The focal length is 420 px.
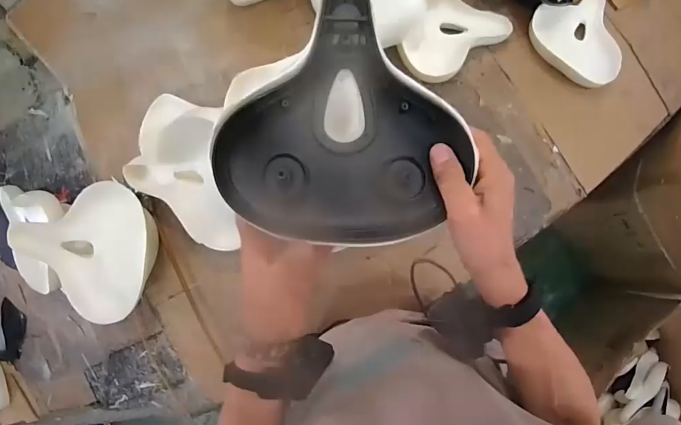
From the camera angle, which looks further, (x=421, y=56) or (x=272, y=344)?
(x=421, y=56)

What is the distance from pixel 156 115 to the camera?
0.68 metres

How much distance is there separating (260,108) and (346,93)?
0.259ft

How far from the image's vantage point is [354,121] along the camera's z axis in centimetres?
36.2

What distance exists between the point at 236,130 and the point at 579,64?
75.2 cm

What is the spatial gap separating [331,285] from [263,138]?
0.43 metres

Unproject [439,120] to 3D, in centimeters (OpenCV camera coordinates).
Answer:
(8.2, -7.4, 33.1)

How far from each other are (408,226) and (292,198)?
0.10 m

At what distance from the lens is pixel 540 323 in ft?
1.16

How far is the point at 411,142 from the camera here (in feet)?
1.17

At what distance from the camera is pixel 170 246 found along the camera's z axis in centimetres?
73.4

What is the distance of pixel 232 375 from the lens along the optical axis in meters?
0.37

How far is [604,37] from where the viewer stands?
736mm

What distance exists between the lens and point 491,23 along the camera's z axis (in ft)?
2.46

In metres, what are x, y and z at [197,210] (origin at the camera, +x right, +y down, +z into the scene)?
(-0.224, 0.001, 0.632)

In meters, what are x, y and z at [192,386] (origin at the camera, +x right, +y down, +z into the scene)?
(-0.287, 0.355, 0.748)

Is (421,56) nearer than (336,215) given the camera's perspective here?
No

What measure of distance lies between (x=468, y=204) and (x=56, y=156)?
0.83m

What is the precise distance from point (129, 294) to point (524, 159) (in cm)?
74.5

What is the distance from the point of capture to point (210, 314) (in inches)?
28.93
